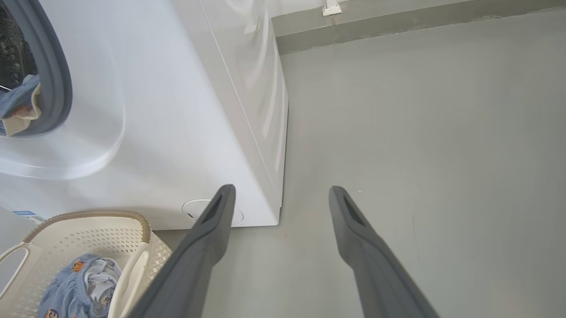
Q: What is the depth value of pixel <378, 119>?
A: roughly 578 millimeters
Q: pixel <39, 180> further than 800 millimeters from cam
A: nope
Q: In this picture, how far from the camera is pixel <52, 102>?
A: roughly 257 millimeters
Q: Compute the norm of the vector from pixel <378, 119> to pixel <246, 205>.
A: roughly 387 millimeters
